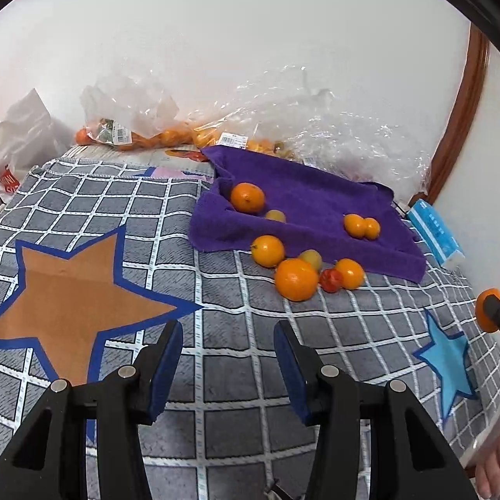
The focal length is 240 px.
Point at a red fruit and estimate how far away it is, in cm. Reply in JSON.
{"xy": [330, 279], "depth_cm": 22.4}
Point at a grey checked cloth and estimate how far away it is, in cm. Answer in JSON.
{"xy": [116, 200], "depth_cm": 26.2}
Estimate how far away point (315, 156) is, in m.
0.408
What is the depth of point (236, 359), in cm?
15.9
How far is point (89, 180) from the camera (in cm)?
27.7
